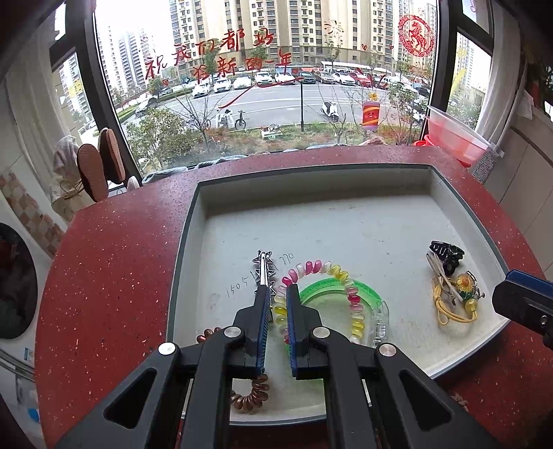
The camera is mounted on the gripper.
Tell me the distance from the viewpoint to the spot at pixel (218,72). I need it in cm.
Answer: 67.8 cm.
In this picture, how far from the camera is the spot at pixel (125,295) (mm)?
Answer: 167 mm.
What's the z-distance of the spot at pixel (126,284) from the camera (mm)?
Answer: 175 mm.
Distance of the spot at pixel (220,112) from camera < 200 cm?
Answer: Yes.
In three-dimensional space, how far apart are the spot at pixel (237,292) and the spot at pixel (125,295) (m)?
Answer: 0.120 m.
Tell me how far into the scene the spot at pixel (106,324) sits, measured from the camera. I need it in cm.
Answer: 14.5 cm.
